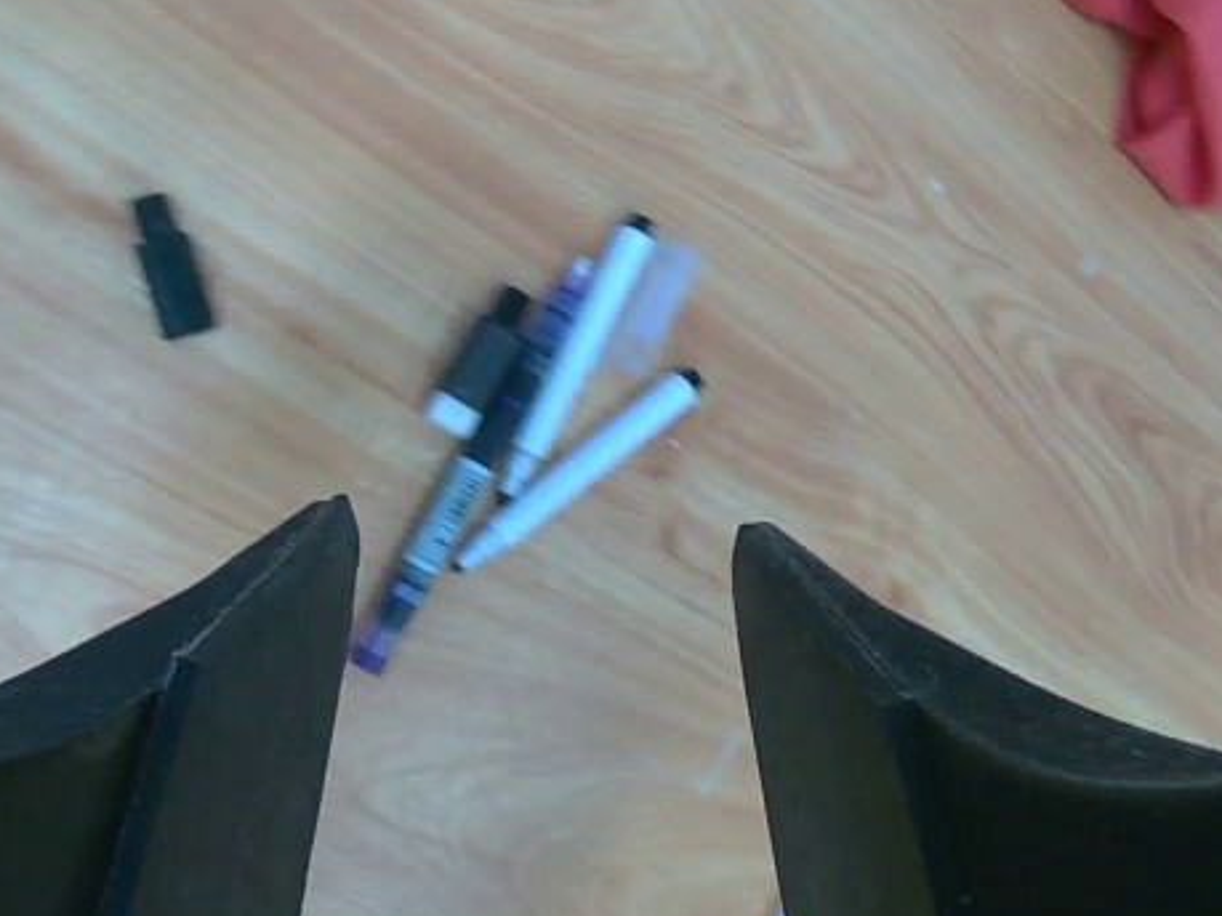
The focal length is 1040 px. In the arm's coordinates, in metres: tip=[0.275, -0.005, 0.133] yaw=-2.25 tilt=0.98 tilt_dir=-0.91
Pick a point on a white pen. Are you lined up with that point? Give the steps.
White pen: at (674, 395)
Spot straight below the gripper: (389, 508)
Offset right in the picture ≈ 0.075 m
Offset up in the picture ≈ 0.031 m
Picture right, in the arm's axes = (cos(yaw), sin(yaw)) = (cos(-2.25), sin(-2.25)) = (-0.628, -0.778)
Picture up, in the arm's axes = (-sin(yaw), cos(yaw)) = (0.778, -0.628)
Move = offset right × picture right + offset up × picture up = 0.075 × (-0.628, -0.778) + 0.031 × (0.778, -0.628) = (-0.023, -0.078) m
Goal = tip + move = (0.275, -0.005) + (-0.023, -0.078) = (0.252, -0.083) m
Distance to move = √((-0.023)² + (-0.078)²) = 0.081 m
Lined up (within 0.02 m)? 0.081 ≥ 0.02, so no
